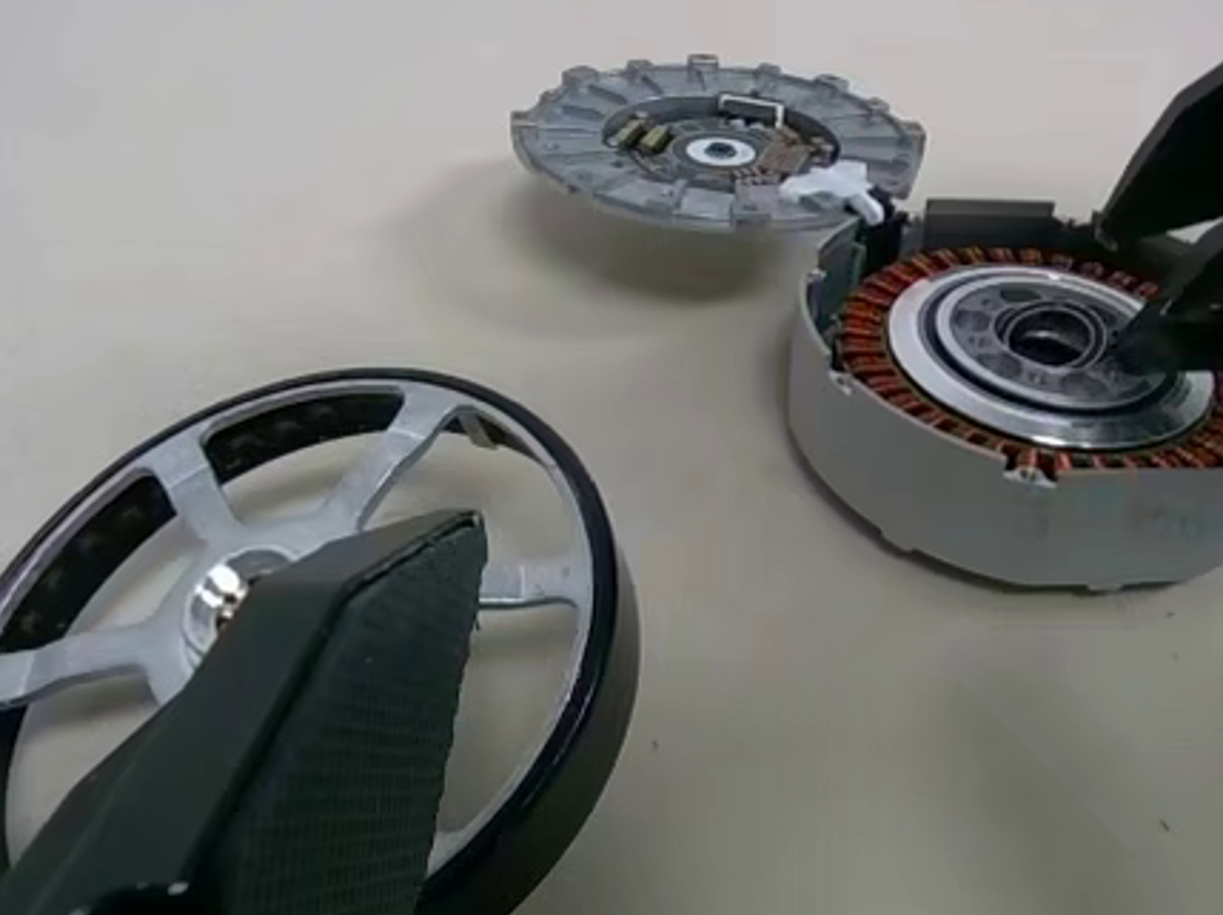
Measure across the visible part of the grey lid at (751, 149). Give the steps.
Physical span: about 8.5 cm
Opposite edges: (514, 118), (916, 171)
Span in pixels = sqrt((916 - 514)^2 + (171 - 118)^2) = 405 px
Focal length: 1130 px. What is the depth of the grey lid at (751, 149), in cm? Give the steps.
Distance = focal length * physical span / span in pixels = 1130 * 8.5 / 405 = 23.7 cm
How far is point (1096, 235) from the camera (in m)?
0.220
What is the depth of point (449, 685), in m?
0.094
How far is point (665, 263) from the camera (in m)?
0.252
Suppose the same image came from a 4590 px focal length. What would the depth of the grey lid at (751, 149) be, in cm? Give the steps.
Distance = focal length * physical span / span in pixels = 4590 * 8.5 / 405 = 96.3 cm
